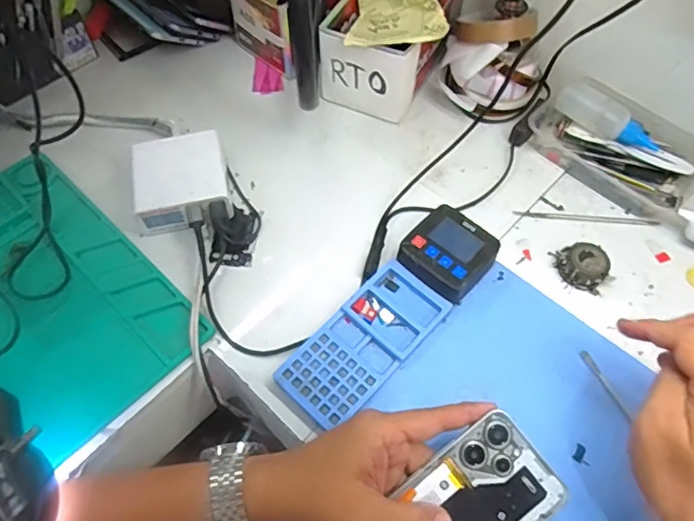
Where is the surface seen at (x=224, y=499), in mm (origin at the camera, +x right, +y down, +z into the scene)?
(-80, 155, 348)

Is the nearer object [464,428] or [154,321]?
[464,428]

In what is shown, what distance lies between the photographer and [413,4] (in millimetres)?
552

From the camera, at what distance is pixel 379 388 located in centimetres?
42.9

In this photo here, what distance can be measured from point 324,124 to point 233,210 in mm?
150

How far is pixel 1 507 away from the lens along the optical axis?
21.0 cm

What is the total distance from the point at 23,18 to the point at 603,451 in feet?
2.21

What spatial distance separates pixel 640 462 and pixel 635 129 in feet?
1.16

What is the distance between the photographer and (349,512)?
1.075 ft

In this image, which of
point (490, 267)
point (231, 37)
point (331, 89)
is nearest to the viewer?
point (490, 267)

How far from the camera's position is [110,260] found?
1.641 ft

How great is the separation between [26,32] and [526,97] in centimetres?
54.8

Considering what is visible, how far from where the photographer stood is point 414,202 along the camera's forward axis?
0.53m

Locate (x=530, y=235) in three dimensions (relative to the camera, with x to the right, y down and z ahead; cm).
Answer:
(17.8, -2.4, 52.1)

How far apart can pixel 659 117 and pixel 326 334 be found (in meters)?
0.41

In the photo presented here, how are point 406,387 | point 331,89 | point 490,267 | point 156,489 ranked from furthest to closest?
point 331,89
point 490,267
point 406,387
point 156,489

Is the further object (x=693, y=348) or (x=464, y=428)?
(x=464, y=428)

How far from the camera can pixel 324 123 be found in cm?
59.4

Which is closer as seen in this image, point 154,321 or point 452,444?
point 452,444

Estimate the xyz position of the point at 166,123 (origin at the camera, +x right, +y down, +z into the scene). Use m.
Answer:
(-0.191, -0.145, 0.570)

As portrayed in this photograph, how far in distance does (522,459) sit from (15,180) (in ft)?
1.76

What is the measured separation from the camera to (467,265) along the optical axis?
0.46 metres

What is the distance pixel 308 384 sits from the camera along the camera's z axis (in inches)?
16.90
